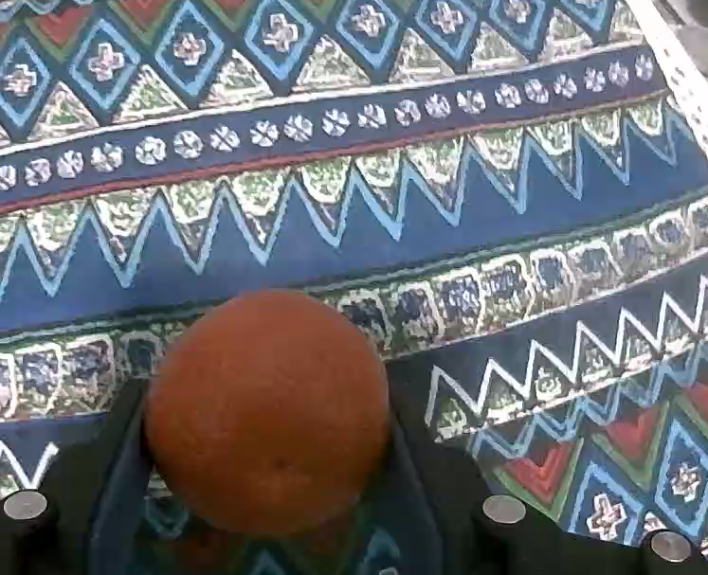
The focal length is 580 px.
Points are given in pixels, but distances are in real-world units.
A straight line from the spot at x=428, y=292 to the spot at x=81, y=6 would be 18.0 centimeters long.
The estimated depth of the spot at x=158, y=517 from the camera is 16.2 centimeters.
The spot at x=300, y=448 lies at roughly 9.3 centimeters from the camera.
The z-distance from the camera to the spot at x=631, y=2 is 23.9 centimeters.
